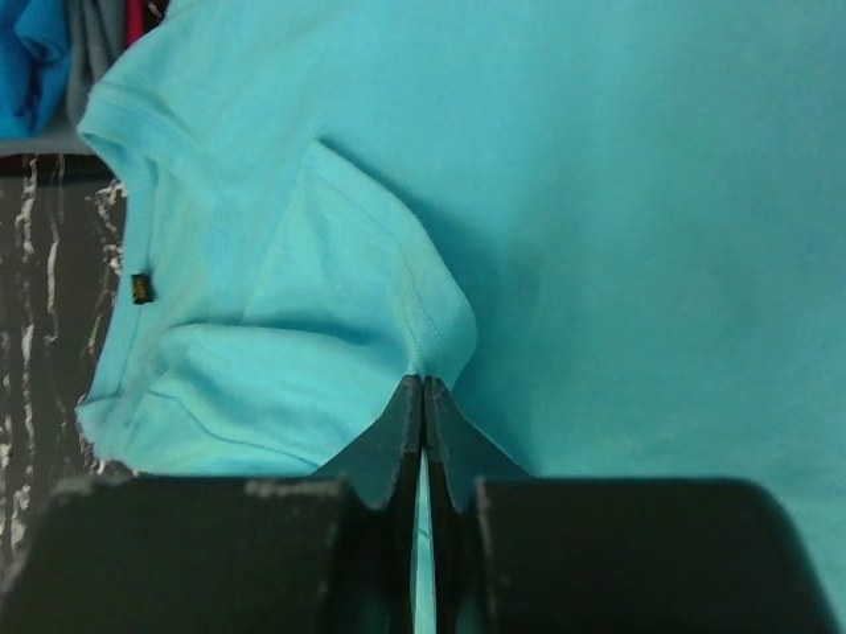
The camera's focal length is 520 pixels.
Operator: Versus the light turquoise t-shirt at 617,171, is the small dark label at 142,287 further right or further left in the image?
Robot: left
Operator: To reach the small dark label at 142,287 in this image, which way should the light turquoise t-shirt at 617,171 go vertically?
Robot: down
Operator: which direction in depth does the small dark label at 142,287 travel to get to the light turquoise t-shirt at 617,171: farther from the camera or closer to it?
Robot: closer
